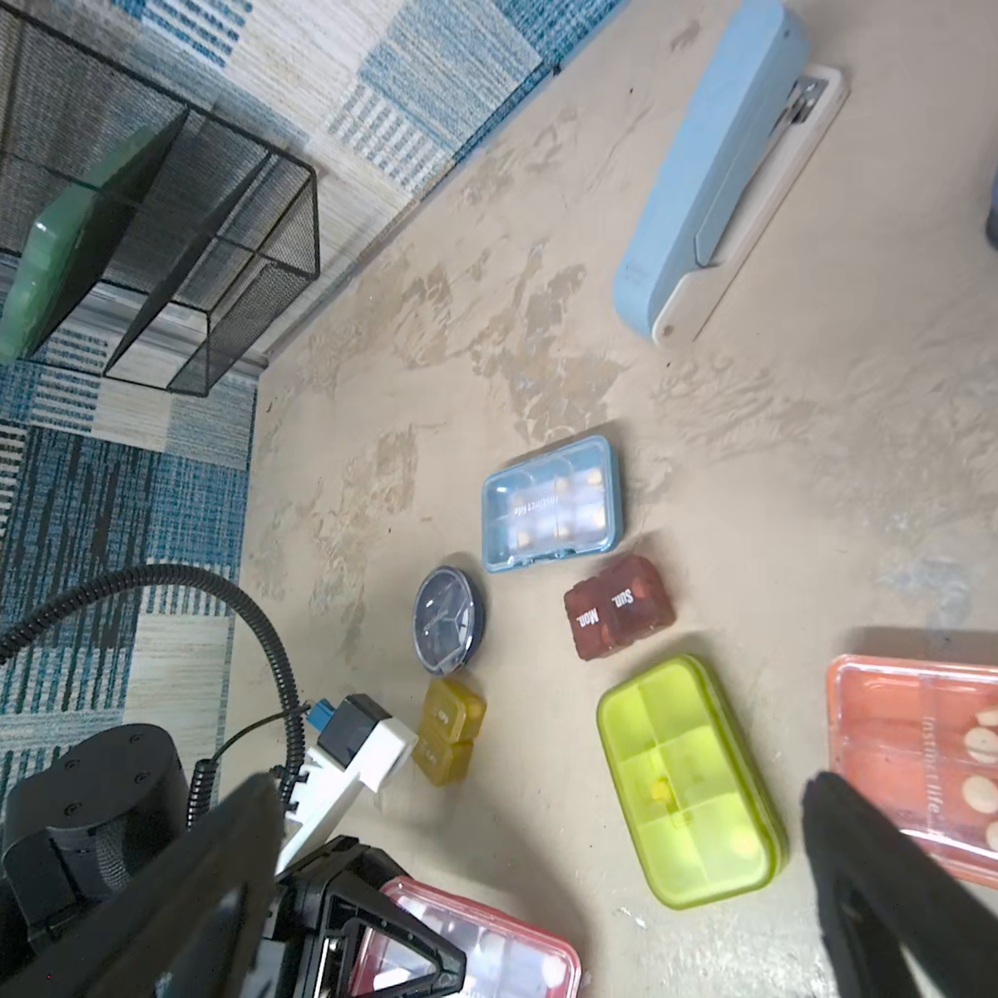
Before grasping the pale-blue stapler at x=765, y=101, what lateral and vertical alignment move is needed?
a: right 0.10 m, up 0.12 m b: left 0.10 m, down 0.12 m c: right 0.10 m, down 0.12 m d: left 0.10 m, up 0.12 m
a
Distance the end effector must still advance to draw level with the pale-blue stapler at x=765, y=101?
a: 0.08 m b: 0.26 m c: 0.05 m d: 0.15 m
b
